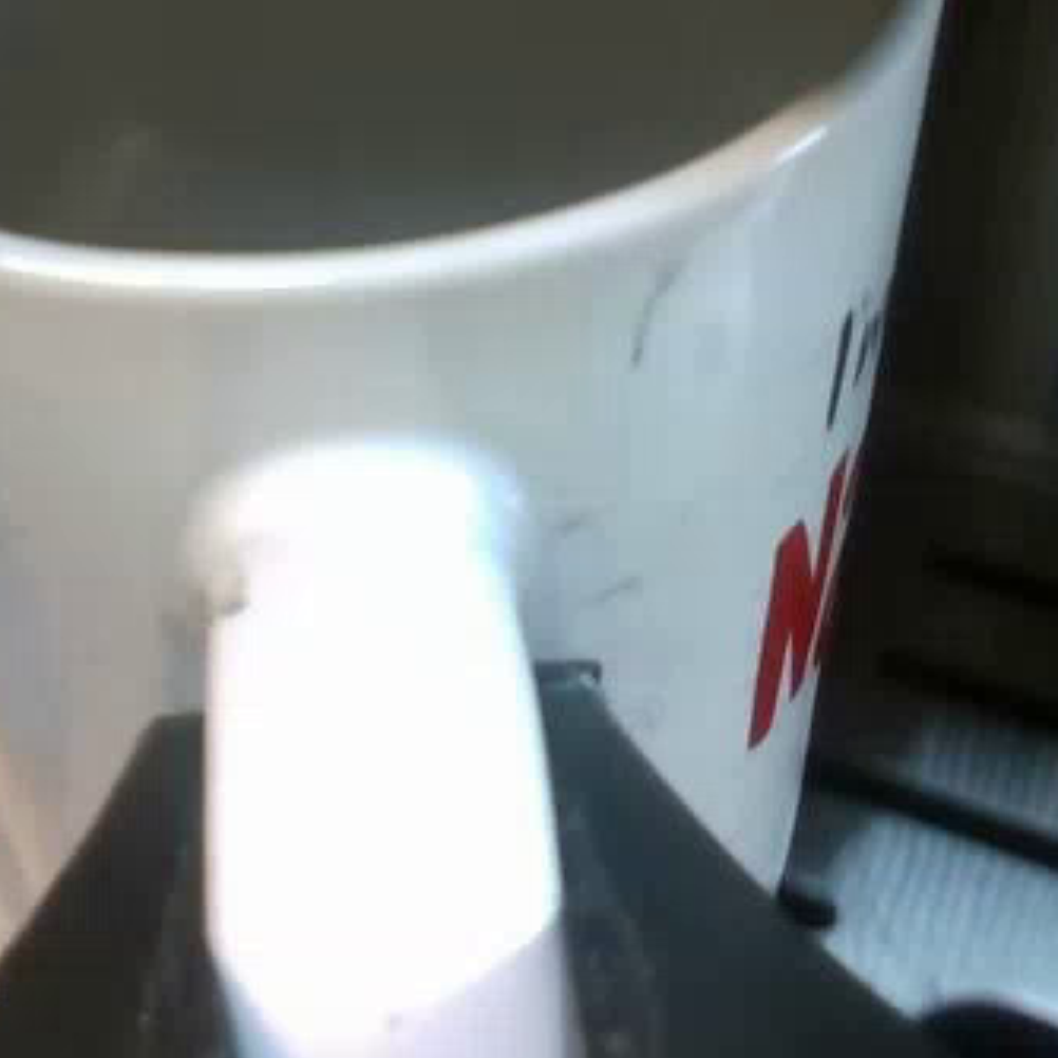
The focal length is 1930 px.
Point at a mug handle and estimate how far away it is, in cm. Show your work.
Location: (381, 882)
Opposite edges: (206, 813), (546, 775)
Apparent span = √((546 − 206)² + (813 − 775)²) = 342 px
True span ≈ 1.6 cm
Distance = focal length × true span ÷ apparent span = 1930 × 1.6 ÷ 342 = 9.0 cm
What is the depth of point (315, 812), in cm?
9.0
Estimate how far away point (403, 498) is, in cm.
10.8
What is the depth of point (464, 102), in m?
0.173
